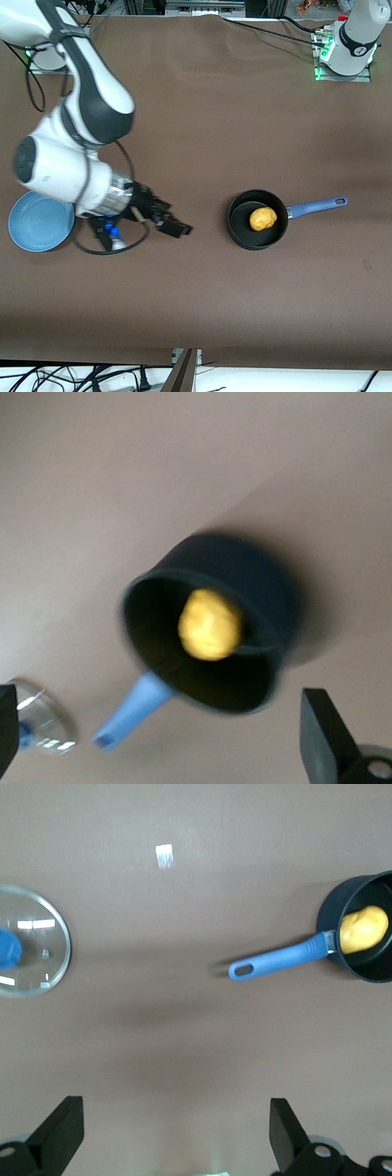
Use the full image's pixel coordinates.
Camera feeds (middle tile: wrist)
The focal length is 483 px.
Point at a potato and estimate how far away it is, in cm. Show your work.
Location: (209, 623)
Opposite edges: (182, 613), (240, 643)
Span in the image = √((240 - 182)² + (643 - 613)²) = 65 px
Actual span ≈ 6.5 cm
Depth = focal length · actual span / span in the image = 483 · 6.5 / 65 = 48.3 cm
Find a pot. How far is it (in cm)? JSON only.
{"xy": [261, 596], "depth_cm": 41.7}
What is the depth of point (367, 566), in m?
0.420
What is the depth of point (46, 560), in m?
0.651
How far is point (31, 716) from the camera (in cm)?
92.1
